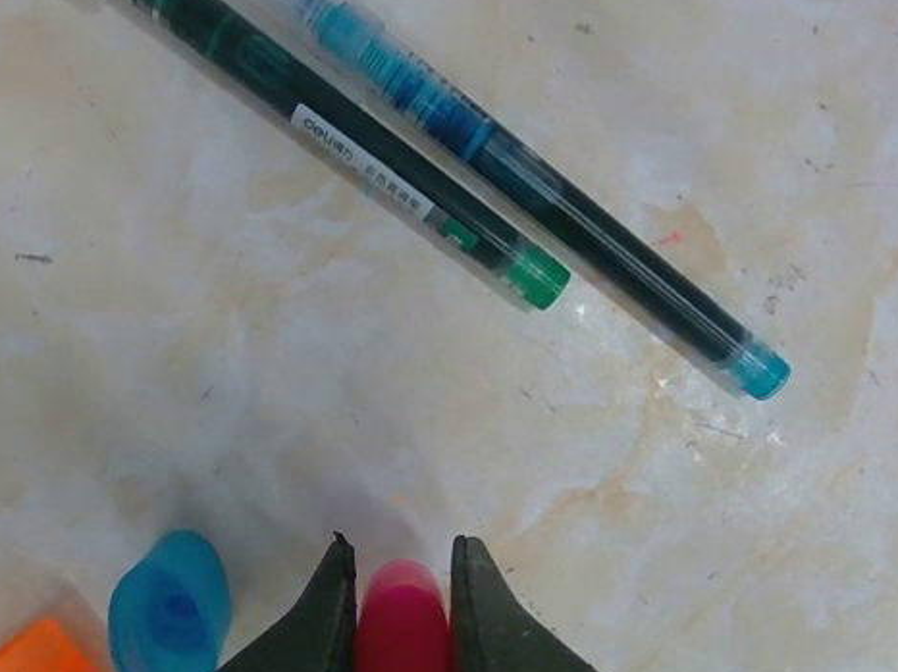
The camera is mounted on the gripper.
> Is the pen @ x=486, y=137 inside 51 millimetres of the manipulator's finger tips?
no
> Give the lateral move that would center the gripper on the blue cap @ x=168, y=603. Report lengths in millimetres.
left by 41 millimetres
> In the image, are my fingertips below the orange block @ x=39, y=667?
no
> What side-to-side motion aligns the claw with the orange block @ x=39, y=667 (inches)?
left by 2.7 inches
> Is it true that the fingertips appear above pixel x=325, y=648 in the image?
yes
